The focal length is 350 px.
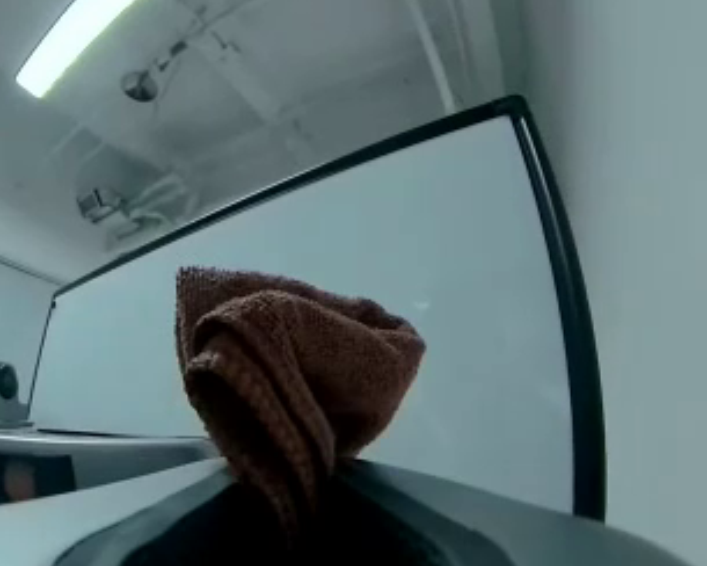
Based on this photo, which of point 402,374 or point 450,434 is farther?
point 450,434

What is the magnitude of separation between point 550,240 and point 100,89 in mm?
3218

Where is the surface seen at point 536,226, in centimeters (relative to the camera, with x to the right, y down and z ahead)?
(13.5, -4.1, 25.0)

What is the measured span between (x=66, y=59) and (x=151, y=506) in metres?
2.080

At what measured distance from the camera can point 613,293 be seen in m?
1.506

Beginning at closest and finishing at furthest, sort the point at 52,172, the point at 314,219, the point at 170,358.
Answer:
the point at 314,219
the point at 170,358
the point at 52,172

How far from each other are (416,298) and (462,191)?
3.83 inches

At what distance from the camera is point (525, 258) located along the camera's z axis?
0.247m

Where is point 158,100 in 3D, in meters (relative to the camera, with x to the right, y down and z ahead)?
(-1.532, -1.511, 2.380)

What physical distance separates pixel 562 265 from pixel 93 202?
11.748ft

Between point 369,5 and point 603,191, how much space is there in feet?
5.507

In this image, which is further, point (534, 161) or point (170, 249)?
point (170, 249)

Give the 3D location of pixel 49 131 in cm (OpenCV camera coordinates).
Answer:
(-270.8, -143.7, 232.0)

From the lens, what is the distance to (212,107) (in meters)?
2.532

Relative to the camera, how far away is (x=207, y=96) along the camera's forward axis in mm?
2419

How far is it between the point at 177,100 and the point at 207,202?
107.1cm

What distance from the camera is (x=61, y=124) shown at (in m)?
2.389

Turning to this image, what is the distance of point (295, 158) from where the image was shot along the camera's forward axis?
2940 millimetres

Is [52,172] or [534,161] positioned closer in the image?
[534,161]

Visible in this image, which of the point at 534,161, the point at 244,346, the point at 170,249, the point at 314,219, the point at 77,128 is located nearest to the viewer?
the point at 244,346

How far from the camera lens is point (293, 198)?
38.9 centimetres

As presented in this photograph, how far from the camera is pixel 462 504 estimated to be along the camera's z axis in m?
0.079

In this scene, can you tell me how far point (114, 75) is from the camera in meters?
2.052
